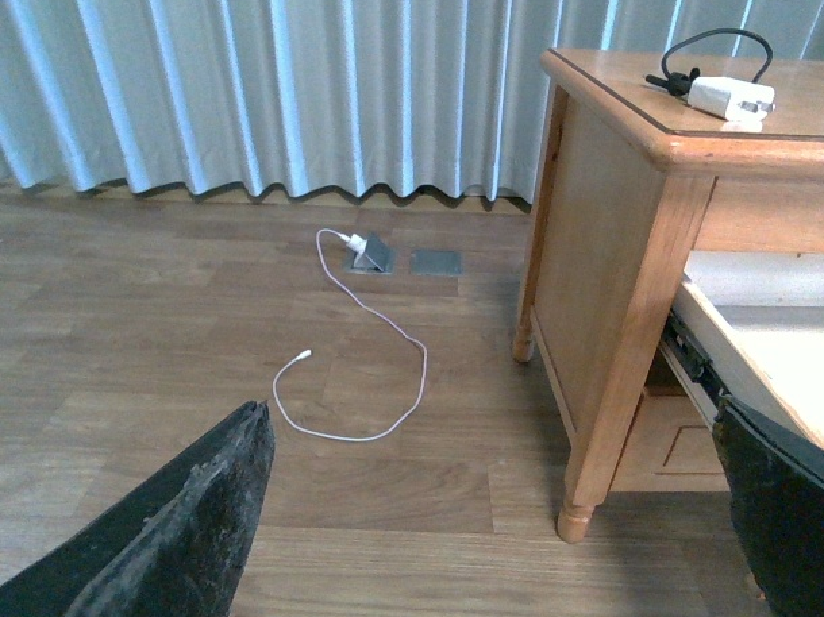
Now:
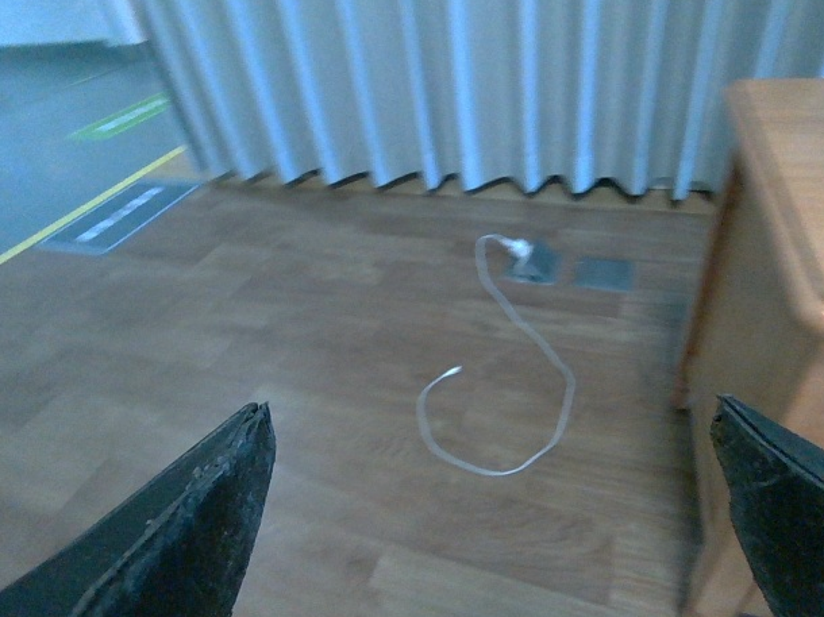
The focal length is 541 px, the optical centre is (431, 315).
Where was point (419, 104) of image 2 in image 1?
[240, 106]
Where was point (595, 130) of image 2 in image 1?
[414, 138]
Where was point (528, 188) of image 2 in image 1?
[356, 194]
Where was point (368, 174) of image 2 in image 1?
[182, 184]
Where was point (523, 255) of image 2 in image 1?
[360, 249]
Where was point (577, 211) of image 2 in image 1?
[404, 214]
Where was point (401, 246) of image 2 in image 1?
[230, 249]
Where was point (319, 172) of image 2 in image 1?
[123, 182]
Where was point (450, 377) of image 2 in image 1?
[302, 361]
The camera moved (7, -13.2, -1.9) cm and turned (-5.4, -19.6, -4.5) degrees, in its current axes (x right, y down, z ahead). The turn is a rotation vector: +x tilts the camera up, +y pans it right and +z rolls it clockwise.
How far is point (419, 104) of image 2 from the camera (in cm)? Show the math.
Same point in image 1: (240, 106)
Lens distortion: small
Without the rotation = (240, 106) rotated by (5.4, 19.6, 4.5) degrees = (447, 51)
Parallax in y = 51 − 104 = -53 px
Pixels from centre = 51 − 315 = -264 px
Depth = (focal length × move down − pixels from centre × move ahead) ÷ parallax = (541 × (-13.2) − (-264) × (-1.9)) ÷ (-53) = (-7141.2 − 501.6) ÷ (-53) = -7642.8 ÷ (-53) = 144.2 cm
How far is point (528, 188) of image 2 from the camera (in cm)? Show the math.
Same point in image 1: (356, 194)
Lens distortion: small
Without the rotation = (356, 194) rotated by (5.4, 19.6, 4.5) degrees = (556, 138)
Parallax in y = 138 − 188 = -50 px
Pixels from centre = 138 − 315 = -177 px
Depth = (focal length × move down − pixels from centre × move ahead) ÷ parallax = (541 × (-13.2) − (-177) × (-1.9)) ÷ (-50) = (-7141.2 − 336.3) ÷ (-50) = -7477.5 ÷ (-50) = 149.6 cm
